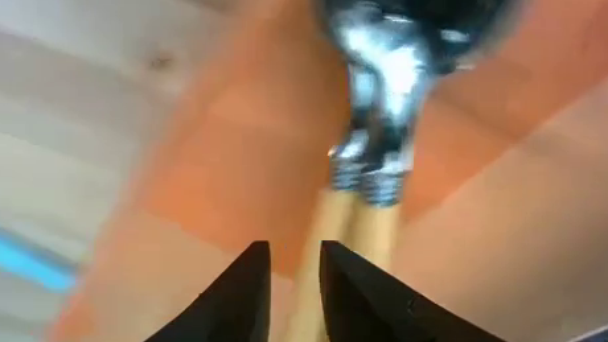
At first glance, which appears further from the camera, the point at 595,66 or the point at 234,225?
the point at 234,225

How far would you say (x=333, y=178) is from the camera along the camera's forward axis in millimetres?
133

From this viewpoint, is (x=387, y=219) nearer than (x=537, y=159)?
Yes

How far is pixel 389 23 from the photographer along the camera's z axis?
113 mm

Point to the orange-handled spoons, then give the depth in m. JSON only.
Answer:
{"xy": [364, 240], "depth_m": 0.132}

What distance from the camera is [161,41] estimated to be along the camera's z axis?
13.1 centimetres

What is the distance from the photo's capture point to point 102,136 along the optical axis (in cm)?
15.3

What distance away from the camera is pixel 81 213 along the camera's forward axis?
7.05 inches

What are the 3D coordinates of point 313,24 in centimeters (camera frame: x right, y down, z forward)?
(0.3, -4.4, 13.1)

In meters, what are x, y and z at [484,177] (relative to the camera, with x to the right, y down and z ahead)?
(0.070, 0.003, 0.174)

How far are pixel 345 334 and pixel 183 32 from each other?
0.10 meters

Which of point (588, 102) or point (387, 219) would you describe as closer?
point (387, 219)

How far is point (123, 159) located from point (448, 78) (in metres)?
0.12

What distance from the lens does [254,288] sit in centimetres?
7.6

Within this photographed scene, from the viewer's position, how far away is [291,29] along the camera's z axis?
0.13 meters

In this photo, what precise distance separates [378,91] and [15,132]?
13.1 cm

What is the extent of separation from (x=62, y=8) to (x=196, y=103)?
0.160ft

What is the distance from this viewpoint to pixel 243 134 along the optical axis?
0.16m
